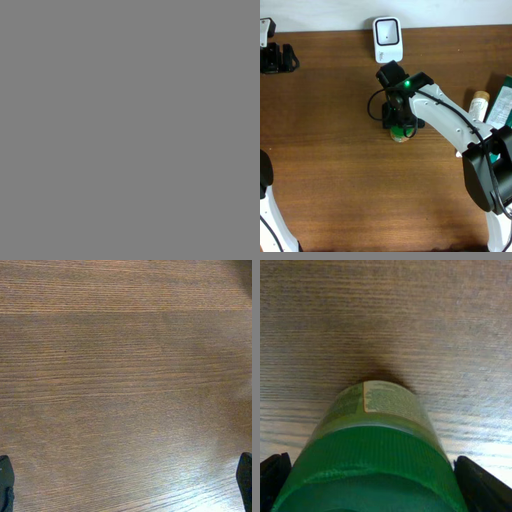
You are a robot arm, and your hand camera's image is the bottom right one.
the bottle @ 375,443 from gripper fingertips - 2.5cm
